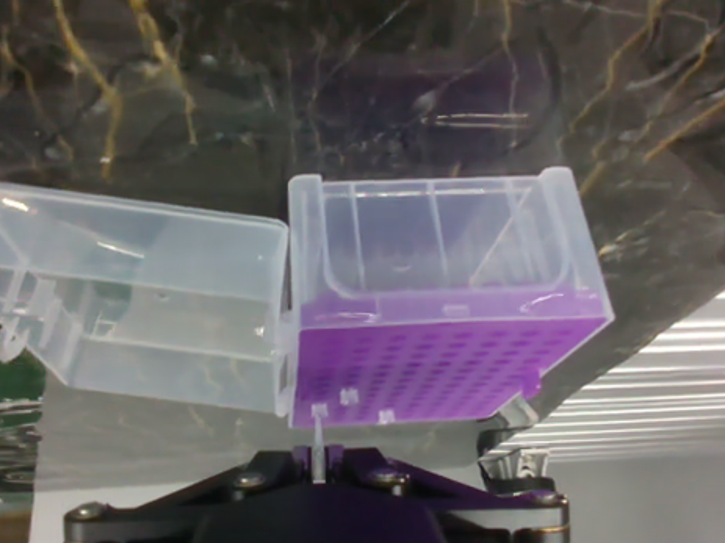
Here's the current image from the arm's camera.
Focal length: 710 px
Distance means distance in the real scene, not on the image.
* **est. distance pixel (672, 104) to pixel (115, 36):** 131 millimeters.
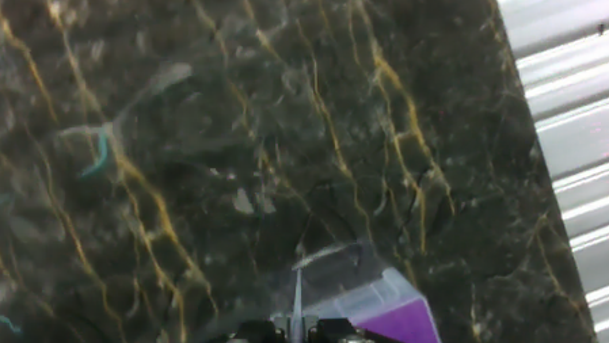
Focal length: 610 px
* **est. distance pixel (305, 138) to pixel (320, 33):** 57 millimeters.
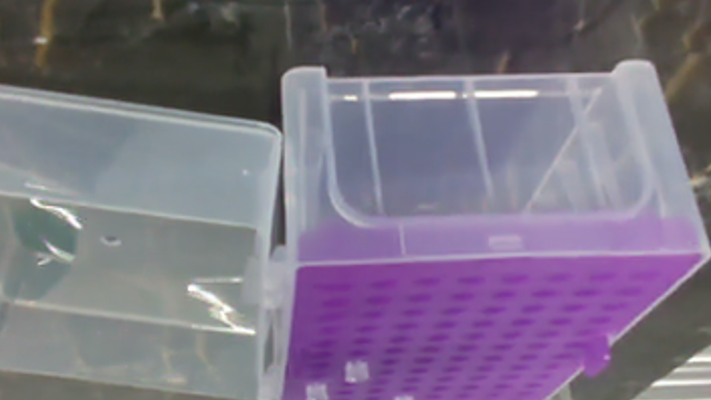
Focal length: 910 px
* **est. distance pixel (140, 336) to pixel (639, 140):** 166 millimeters.
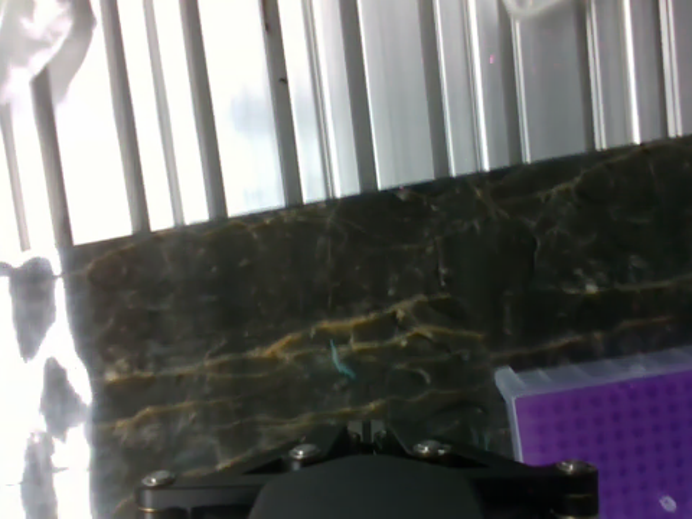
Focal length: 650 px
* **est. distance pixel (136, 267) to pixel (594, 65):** 260 millimeters.
